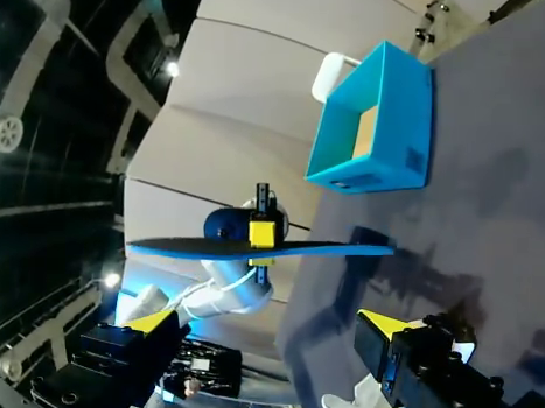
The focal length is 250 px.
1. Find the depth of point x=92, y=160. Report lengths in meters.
3.868
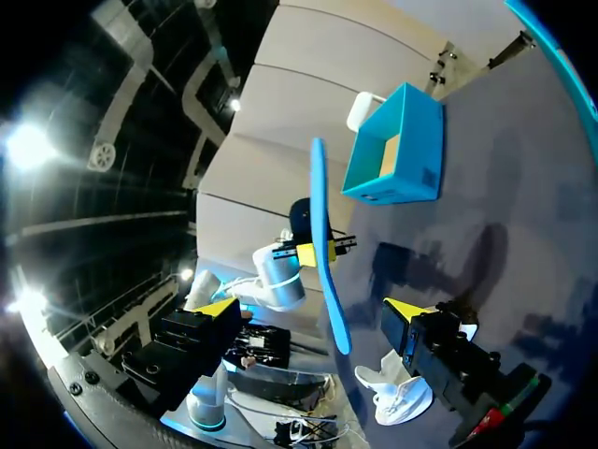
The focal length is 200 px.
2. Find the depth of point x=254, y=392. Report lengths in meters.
2.104
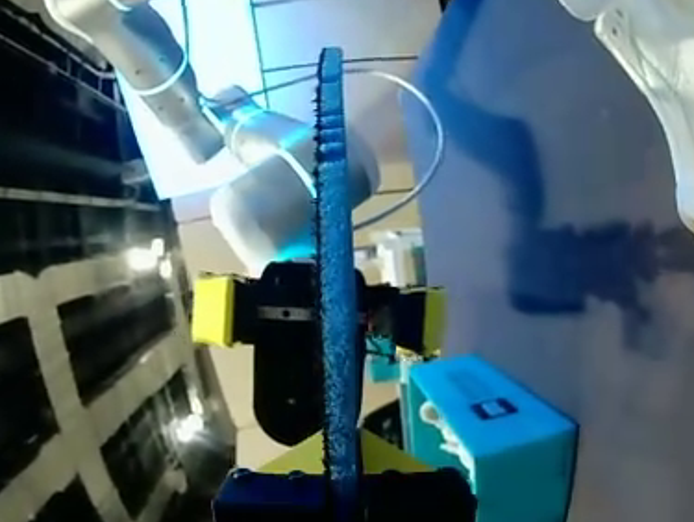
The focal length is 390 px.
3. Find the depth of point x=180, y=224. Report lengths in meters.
2.267
